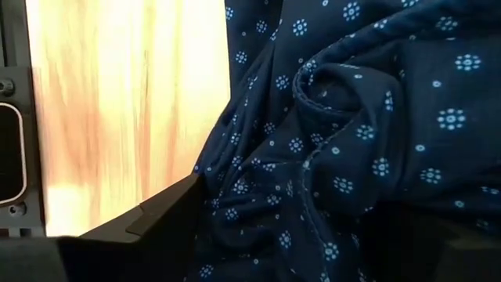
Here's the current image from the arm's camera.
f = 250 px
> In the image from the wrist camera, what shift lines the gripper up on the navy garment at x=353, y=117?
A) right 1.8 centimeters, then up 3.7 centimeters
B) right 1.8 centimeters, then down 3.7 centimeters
A) right 1.8 centimeters, then up 3.7 centimeters
